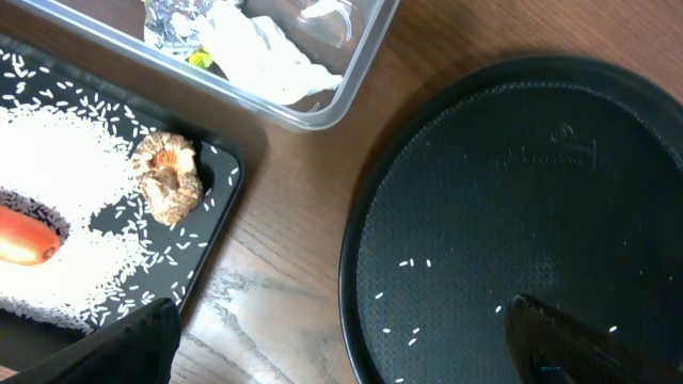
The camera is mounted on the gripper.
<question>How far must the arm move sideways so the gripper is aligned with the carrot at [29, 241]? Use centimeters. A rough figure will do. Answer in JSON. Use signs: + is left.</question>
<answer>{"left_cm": 21}</answer>
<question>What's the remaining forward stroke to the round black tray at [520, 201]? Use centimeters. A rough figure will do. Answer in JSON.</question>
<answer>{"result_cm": 19}</answer>
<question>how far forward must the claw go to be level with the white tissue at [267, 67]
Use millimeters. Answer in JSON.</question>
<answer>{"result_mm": 188}</answer>
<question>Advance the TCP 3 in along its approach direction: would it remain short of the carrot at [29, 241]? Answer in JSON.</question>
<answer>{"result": true}</answer>
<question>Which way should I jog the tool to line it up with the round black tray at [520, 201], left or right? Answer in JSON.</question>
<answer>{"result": "right"}</answer>
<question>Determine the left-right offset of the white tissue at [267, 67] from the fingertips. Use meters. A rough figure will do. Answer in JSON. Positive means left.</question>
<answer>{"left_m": 0.05}</answer>
